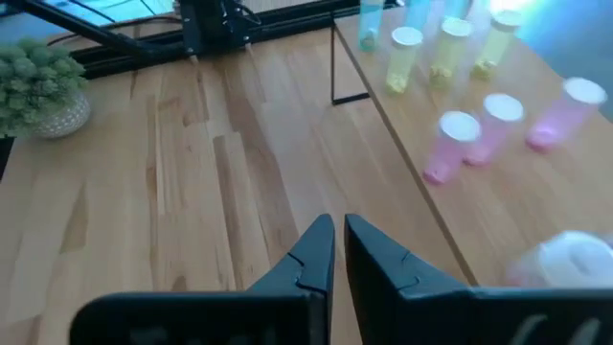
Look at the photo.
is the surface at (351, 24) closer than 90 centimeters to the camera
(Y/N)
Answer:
Y
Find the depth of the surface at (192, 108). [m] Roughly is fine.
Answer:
approx. 0.53 meters
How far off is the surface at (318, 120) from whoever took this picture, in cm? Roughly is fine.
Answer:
approx. 50 centimeters
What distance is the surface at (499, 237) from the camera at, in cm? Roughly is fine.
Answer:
approx. 23 centimeters
